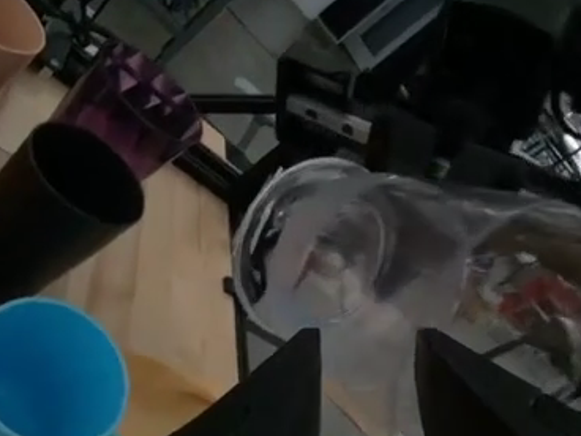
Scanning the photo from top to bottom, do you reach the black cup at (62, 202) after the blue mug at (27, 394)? no
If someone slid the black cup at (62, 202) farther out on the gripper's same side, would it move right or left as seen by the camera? left
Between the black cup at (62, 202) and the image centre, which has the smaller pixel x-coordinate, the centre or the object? the object
